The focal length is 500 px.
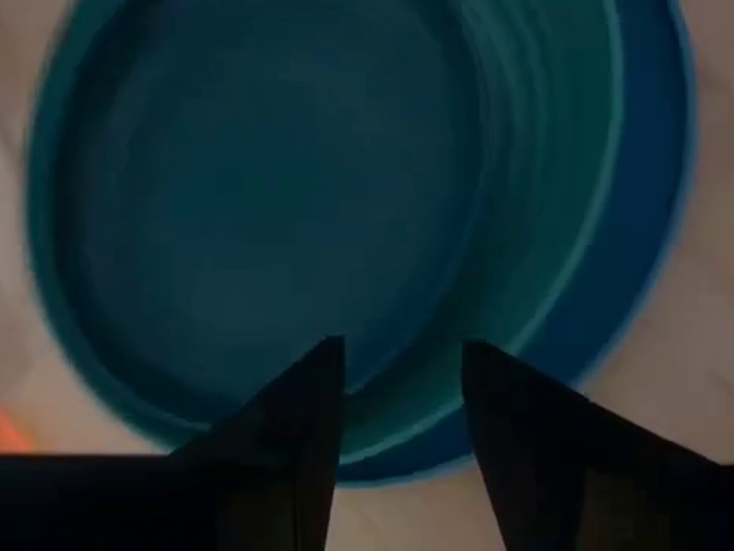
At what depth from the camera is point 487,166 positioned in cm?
17.5

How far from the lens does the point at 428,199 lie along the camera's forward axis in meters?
0.184

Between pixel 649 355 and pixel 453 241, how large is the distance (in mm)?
75

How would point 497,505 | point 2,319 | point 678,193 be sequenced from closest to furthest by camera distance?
point 497,505
point 678,193
point 2,319

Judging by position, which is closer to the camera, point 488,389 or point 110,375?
point 488,389

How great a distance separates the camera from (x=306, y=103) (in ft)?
0.677

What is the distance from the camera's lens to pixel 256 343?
0.202m

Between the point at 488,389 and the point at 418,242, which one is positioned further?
the point at 418,242

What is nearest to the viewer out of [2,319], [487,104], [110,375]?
[487,104]

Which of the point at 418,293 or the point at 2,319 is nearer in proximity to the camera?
the point at 418,293

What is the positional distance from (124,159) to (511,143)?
0.171m

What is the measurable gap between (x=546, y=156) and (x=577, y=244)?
0.032 meters

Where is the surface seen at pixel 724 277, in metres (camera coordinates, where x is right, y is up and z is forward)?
(0.113, -0.001, 0.156)

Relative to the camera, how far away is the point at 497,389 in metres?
0.084

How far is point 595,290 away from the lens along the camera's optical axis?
0.156 meters

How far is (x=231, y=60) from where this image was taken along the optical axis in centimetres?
21.7

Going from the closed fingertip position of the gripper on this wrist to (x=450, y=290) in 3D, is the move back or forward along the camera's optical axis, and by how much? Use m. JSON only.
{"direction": "forward", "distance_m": 0.066}

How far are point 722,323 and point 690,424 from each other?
0.110 ft

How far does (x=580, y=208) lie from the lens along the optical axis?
149 mm

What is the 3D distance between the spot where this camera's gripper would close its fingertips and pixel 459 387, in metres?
0.048

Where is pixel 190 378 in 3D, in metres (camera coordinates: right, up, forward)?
(-0.074, -0.043, 0.206)

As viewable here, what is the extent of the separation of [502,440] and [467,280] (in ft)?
0.306

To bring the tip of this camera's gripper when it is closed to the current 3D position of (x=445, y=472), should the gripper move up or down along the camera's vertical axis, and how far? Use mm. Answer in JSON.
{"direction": "down", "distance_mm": 52}

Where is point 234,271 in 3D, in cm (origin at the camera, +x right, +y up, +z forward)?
(-5.6, 0.2, 20.9)

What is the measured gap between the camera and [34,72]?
0.977ft

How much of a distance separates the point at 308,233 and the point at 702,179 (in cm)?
14.0

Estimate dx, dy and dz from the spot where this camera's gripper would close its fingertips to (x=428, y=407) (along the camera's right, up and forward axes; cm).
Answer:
(0.9, -2.1, 4.5)
